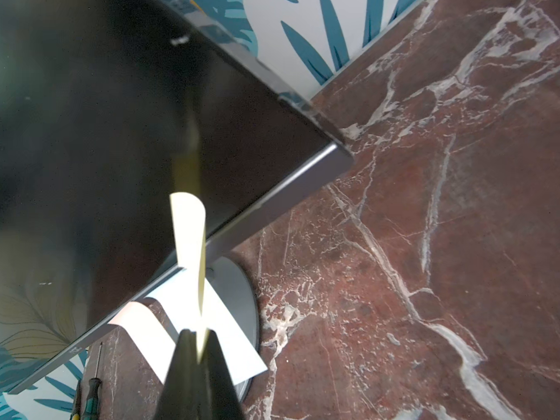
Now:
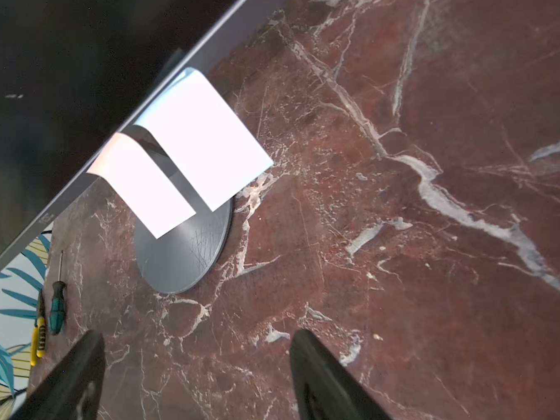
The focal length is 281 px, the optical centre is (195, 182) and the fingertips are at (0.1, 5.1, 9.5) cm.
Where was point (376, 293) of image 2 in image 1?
out of view
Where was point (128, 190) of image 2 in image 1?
[144, 344]
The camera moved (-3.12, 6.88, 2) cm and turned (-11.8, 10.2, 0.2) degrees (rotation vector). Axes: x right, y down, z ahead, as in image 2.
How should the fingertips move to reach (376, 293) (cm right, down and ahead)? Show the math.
In image 1: out of view, so can't triangulate
Depth ~ 21.3 cm
Right of the camera ~ 13.8 cm
Down from the camera ~ 7.9 cm
Offset = (right, down, depth) - fingertips = (13.8, 7.9, 21.3) - (0.1, 5.1, 9.5) = (13.7, 2.8, 11.8) cm
Between the fingers? no
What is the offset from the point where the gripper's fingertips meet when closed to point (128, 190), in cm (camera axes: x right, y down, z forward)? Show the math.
In image 1: (144, 344)
Lens distortion: small, but non-square pixels can throw off triangulation
Depth ~ 21.8 cm
Right of the camera = (x - centre x) * depth / focal length = (128 - 195) * 21.8 / 281 = -5.2 cm
Down from the camera = (y - centre y) * depth / focal length = (190 - 182) * 21.8 / 281 = 0.6 cm
Offset = (right, down, depth) - fingertips = (-5.2, 0.6, 21.8) - (0.1, 5.1, 9.5) = (-5.3, -4.5, 12.3) cm
Between the fingers? no
